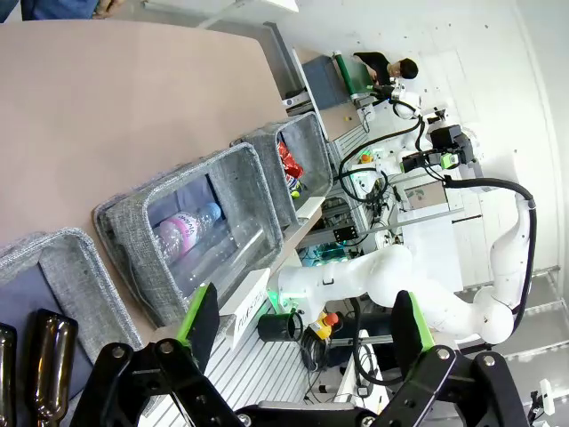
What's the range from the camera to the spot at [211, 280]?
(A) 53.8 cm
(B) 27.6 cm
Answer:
(A) 53.8 cm
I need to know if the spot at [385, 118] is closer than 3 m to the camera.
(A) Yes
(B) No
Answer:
(A) Yes
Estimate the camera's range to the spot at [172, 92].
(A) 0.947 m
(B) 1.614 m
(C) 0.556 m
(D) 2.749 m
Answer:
(C) 0.556 m
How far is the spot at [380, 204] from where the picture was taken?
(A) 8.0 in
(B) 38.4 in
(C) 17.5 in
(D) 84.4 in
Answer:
(D) 84.4 in
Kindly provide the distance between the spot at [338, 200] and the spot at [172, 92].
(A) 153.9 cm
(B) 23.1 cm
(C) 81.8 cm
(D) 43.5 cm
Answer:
(A) 153.9 cm
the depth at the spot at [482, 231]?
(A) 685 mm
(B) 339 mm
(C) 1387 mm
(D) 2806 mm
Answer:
(D) 2806 mm
